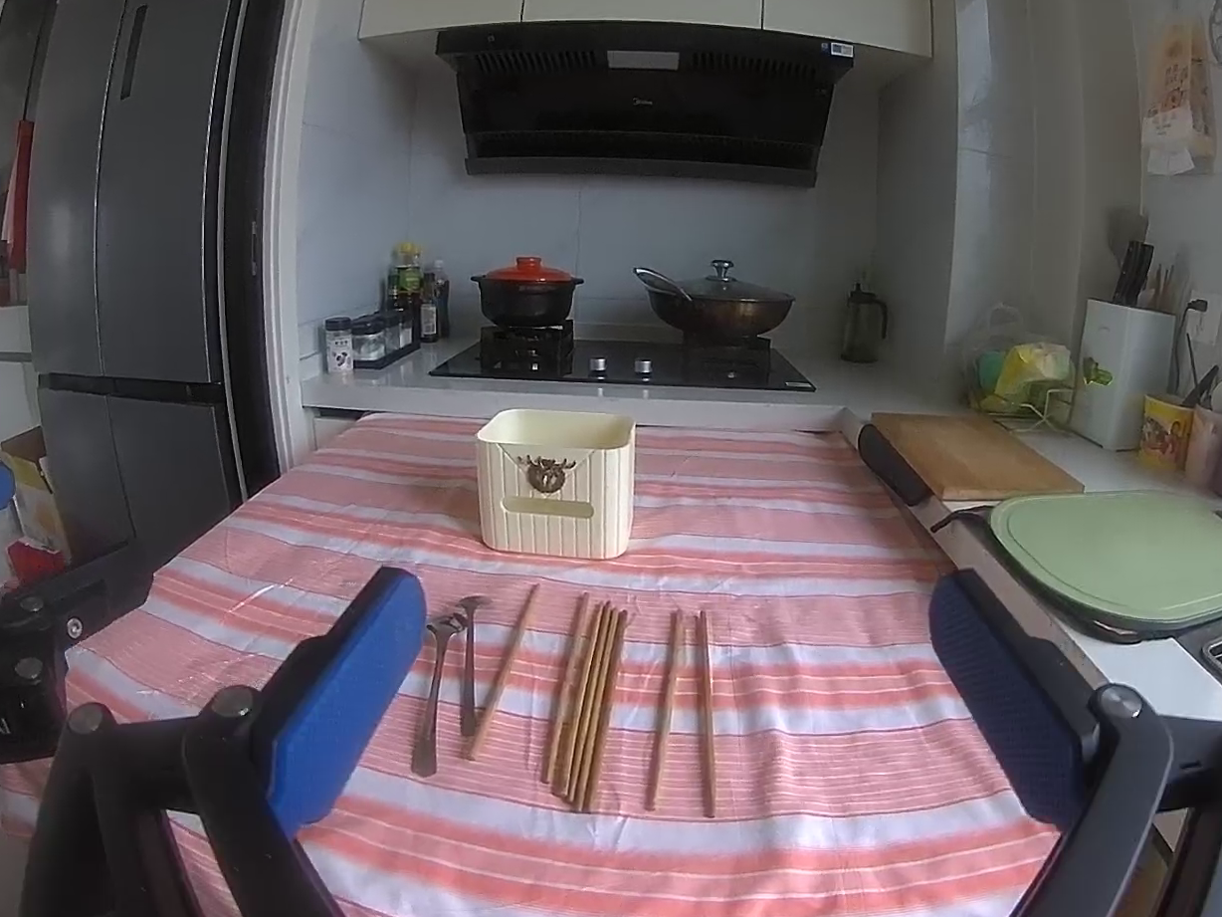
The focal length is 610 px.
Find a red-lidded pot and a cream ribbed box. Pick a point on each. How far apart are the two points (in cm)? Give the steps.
Red-lidded pot: at (522, 296), depth ≈ 125.0 cm
Cream ribbed box: at (555, 475), depth ≈ 60.4 cm
Gap in the image plane ≈ 34.6 cm
Depth gap = 125.0 - 60.4 = 64.6 cm
Total distance = √(gap in the image plane² + depth gap²) = √(34.6² + 64.6²) = 73.3 cm
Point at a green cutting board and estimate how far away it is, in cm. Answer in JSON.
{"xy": [1146, 561], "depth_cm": 47.0}
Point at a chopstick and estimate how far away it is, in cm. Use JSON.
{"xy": [527, 605], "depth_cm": 52.7}
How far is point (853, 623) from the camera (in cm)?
52.2
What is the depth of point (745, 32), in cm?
110.4
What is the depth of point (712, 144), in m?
1.41
